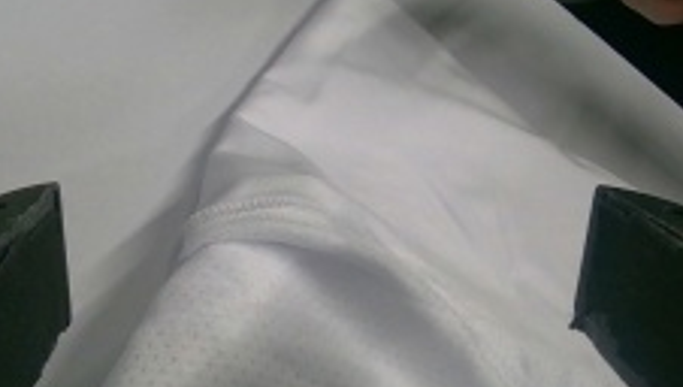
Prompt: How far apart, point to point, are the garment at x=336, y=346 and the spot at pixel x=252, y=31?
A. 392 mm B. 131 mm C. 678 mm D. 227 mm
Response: B

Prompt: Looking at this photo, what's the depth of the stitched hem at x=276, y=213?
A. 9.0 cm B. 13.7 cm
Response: B

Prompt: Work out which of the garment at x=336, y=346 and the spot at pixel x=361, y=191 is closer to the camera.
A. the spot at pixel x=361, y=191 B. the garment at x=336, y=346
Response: B

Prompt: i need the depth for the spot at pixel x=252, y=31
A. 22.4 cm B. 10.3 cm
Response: A

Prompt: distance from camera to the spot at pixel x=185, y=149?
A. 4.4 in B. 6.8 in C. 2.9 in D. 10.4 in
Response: B

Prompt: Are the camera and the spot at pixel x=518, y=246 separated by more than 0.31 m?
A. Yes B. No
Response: B

